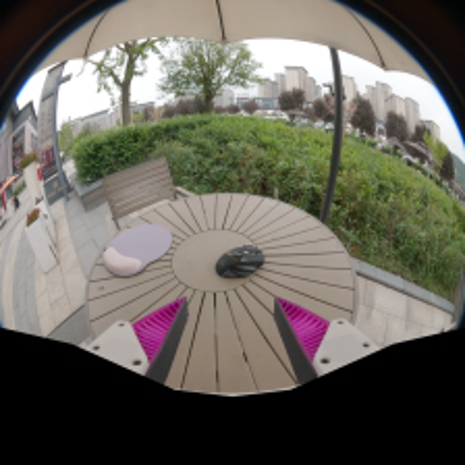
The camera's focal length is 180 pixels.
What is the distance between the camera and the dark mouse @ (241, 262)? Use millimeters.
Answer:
444mm.
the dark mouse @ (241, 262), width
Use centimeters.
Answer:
7.4cm.
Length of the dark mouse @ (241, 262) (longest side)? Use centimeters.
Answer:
11.6cm.
